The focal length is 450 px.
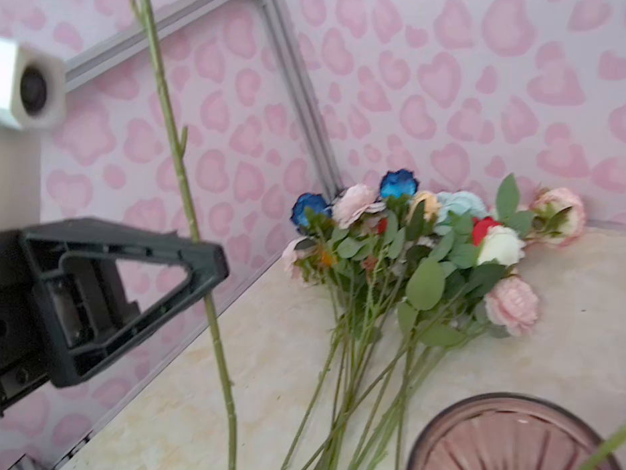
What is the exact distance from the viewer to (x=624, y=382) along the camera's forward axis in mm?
428

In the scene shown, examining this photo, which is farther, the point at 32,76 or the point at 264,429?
the point at 264,429

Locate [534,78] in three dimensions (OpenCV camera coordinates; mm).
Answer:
(288, -185, 613)

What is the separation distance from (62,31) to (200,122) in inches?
8.81

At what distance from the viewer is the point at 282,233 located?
95.6cm

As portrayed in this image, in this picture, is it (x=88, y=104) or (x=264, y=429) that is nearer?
(x=264, y=429)

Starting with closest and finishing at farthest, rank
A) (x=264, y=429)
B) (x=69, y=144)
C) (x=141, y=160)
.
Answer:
1. (x=264, y=429)
2. (x=69, y=144)
3. (x=141, y=160)

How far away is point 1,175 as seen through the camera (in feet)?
0.669

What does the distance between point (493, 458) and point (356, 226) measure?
470mm

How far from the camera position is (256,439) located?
0.532 metres

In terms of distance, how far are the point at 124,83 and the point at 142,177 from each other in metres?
0.130

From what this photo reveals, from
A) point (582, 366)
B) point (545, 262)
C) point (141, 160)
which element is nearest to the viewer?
point (582, 366)

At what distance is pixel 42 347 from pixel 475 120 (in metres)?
0.655

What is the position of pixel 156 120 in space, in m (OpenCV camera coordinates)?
(-0.251, -0.165, 0.749)

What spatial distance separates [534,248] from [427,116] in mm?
264

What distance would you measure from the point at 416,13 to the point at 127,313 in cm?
61.3

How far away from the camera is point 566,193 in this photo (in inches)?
23.61

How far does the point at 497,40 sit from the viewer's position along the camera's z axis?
62.2cm

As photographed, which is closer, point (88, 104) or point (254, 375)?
point (254, 375)

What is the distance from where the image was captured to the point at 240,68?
2.747 feet

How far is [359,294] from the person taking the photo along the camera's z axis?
0.639 meters

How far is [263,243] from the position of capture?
926 millimetres

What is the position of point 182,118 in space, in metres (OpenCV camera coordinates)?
(-0.216, -0.175, 0.778)
